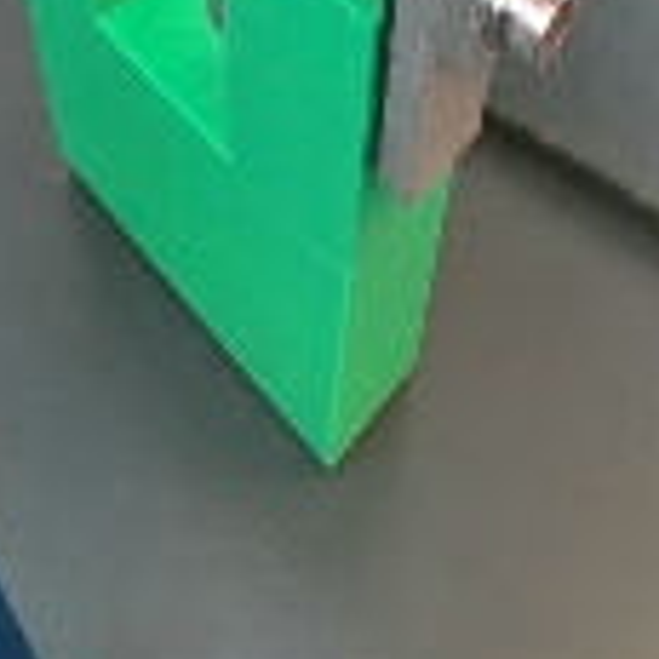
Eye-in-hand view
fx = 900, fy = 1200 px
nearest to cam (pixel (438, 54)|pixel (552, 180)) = pixel (438, 54)
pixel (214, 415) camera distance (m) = 0.209
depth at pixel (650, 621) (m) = 0.192
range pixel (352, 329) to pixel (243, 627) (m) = 0.051
